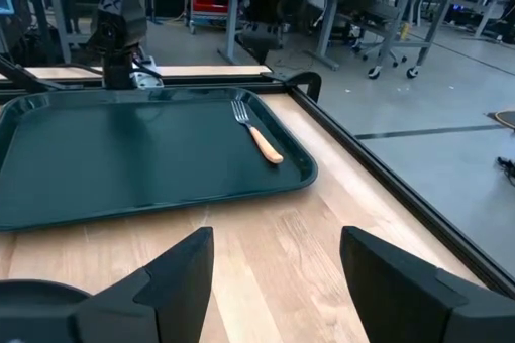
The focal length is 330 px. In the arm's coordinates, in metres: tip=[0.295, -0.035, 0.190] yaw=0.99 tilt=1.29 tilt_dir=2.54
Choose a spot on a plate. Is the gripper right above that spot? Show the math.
Plate: pixel (6, 294)
Spot straight below the gripper: below the image
Error right in the image ≈ -0.200 m
Error up in the image ≈ 0.085 m
Image right, in the arm's axes = (cos(yaw), sin(yaw)) = (cos(0.99), sin(0.99)) = (0.549, 0.836)
Image up, in the arm's axes = (-sin(yaw), cos(yaw)) = (-0.836, 0.549)
Move = error right · image right + error up · image up = -0.200 · (0.549, 0.836) + 0.085 · (-0.836, 0.549) = (-0.181, -0.121) m
Target = tip + move = (0.295, -0.035) + (-0.181, -0.121) = (0.114, -0.156) m
Length of the move = √((-0.181)² + (-0.121)²) = 0.218 m
Lined up (within 0.02 m)? 0.218 ≥ 0.02, so no
